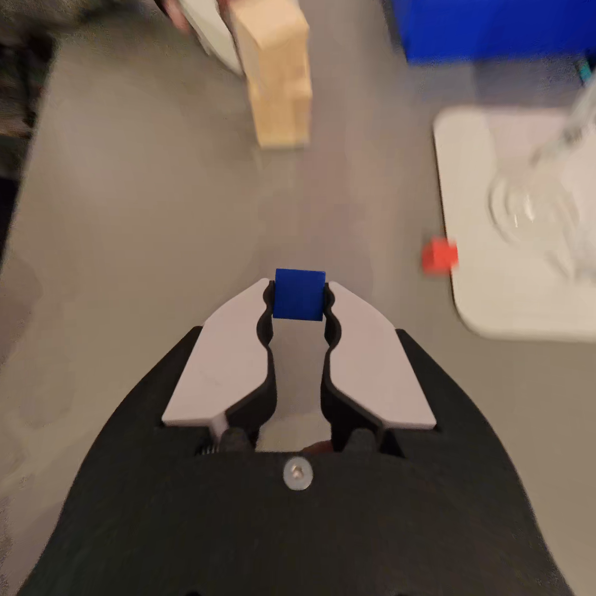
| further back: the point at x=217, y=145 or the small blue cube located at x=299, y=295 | point at x=217, y=145 |
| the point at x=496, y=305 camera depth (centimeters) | 21.4 |
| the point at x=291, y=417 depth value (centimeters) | 19.7 |
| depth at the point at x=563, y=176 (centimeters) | 23.9 |
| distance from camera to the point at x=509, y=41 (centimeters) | 26.3 |
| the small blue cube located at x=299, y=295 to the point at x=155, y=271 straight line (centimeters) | 16.4 |
